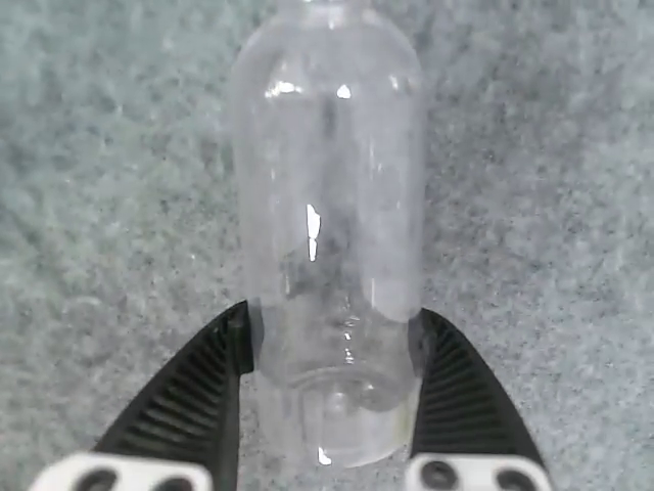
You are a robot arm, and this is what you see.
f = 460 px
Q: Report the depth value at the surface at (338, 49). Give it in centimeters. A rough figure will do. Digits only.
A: 11
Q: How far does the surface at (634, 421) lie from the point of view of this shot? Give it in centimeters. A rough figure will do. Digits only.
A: 17
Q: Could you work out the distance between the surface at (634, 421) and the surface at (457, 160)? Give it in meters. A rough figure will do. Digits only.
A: 0.12
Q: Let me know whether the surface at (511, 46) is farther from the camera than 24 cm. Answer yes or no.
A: no
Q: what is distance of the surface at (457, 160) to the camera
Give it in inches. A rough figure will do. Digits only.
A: 5
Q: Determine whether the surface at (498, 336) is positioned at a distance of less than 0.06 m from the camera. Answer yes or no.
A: no
